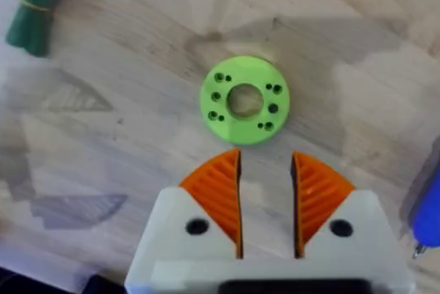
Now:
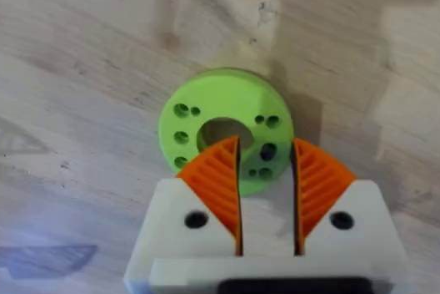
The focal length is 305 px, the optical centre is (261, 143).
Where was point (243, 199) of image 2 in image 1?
[250, 154]
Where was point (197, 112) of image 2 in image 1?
[229, 79]
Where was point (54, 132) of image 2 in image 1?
[120, 94]
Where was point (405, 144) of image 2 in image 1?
[360, 115]
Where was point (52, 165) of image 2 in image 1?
[111, 121]
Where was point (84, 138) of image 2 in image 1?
[141, 100]
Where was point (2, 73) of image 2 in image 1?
[95, 49]
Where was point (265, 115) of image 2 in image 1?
[272, 84]
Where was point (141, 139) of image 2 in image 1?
[183, 102]
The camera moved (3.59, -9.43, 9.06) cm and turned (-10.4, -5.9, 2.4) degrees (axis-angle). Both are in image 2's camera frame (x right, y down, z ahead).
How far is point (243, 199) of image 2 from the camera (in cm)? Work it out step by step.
Same point in image 1: (250, 154)
Lens distortion: small
Corrected for the turn = (250, 154) rotated by (10.4, 5.9, -2.4) degrees = (281, 98)
Disparity in y = 98 - 199 = -101 px
Pixels from centre = 98 - 143 = -45 px
Depth = (focal length * move down - pixels from centre * move ahead) / disparity = (305 * (-9.43) - (-45) * 9.06) / (-101) = (-2876.15 - (-407.7)) / (-101) = -2468.45 / (-101) = 24.4 cm
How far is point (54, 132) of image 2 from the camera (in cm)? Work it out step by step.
Same point in image 1: (120, 94)
Lens distortion: small
Corrected for the turn = (120, 94) rotated by (10.4, 5.9, -2.4) degrees = (148, 44)
Disparity in x = 148 - 54 = 94 px
Pixels from centre = 148 - 261 = -113 px
Depth = (focal length * move right - pixels from centre * move ahead) / disparity = (305 * 3.59 - (-113) * 9.06) / 94 = (1094.95 - (-1023.78)) / 94 = 2118.73 / 94 = 22.5 cm
